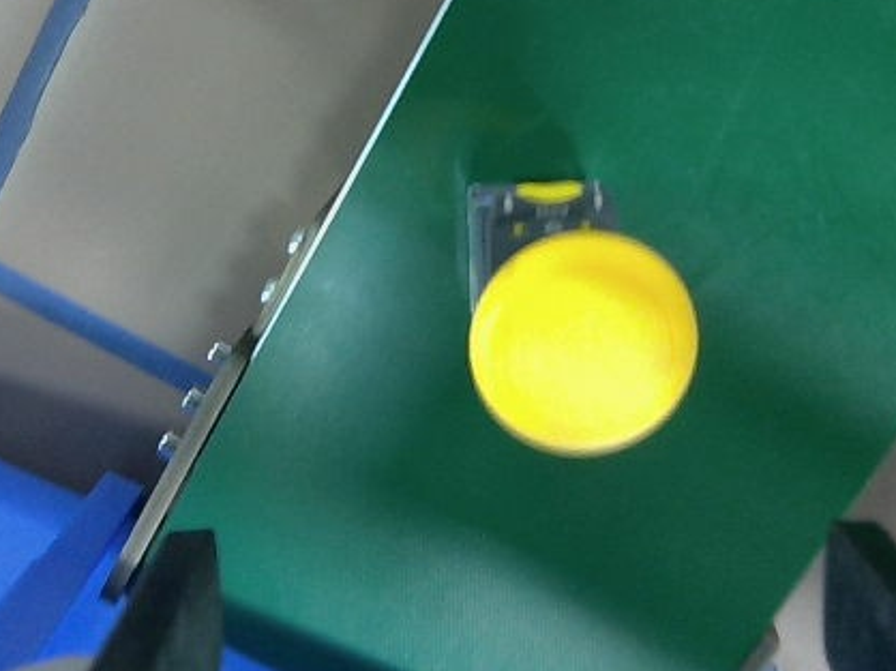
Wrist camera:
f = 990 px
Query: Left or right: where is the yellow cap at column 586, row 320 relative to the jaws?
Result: Right.
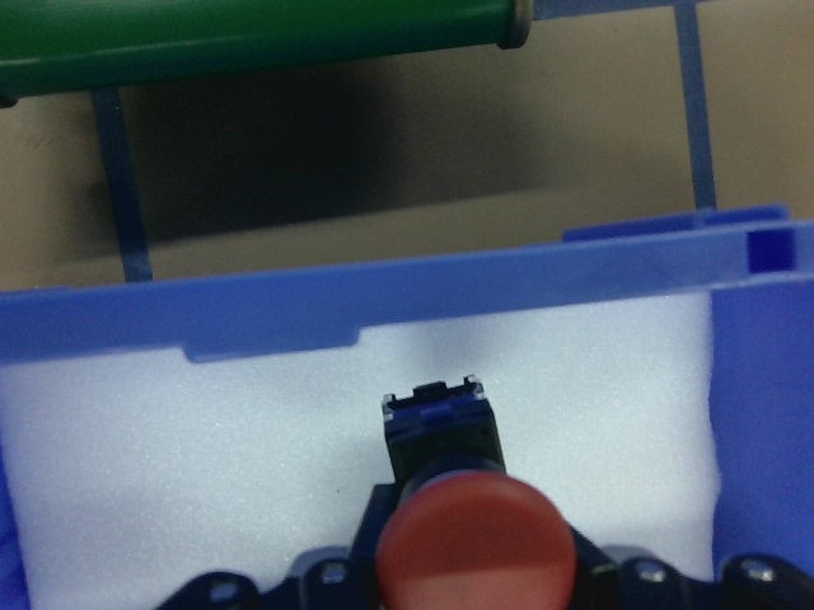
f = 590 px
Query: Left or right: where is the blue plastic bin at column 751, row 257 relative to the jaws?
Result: Right.
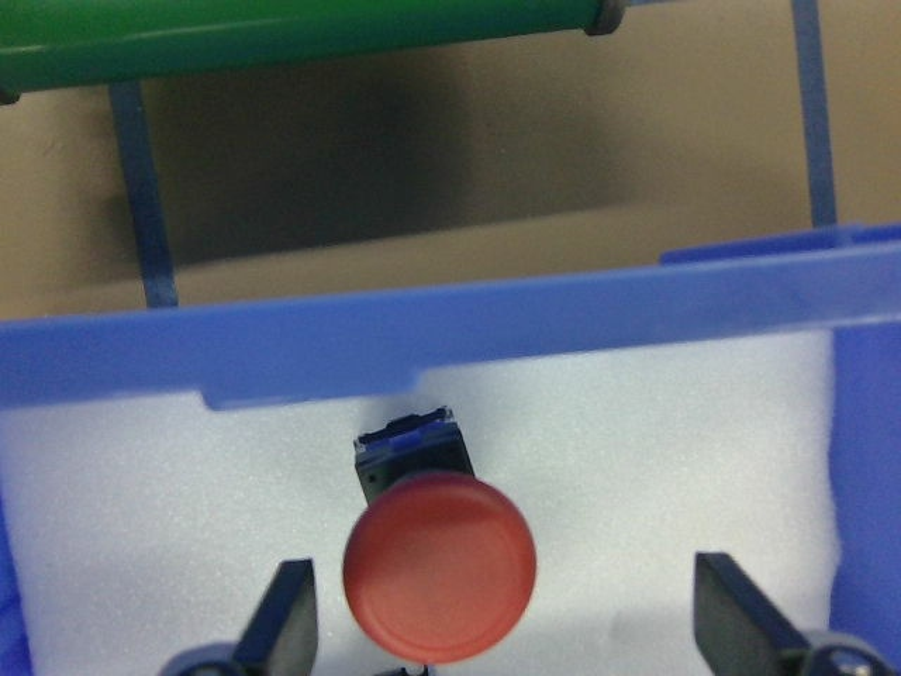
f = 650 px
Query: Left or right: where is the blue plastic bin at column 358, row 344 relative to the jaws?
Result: Left.
